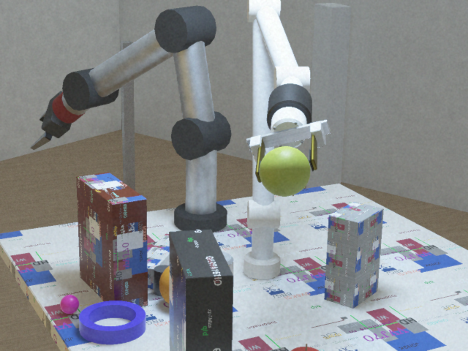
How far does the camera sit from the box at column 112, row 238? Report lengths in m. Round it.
1.4
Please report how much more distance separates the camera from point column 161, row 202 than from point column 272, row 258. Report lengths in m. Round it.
3.1
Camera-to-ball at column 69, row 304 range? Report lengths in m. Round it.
1.5
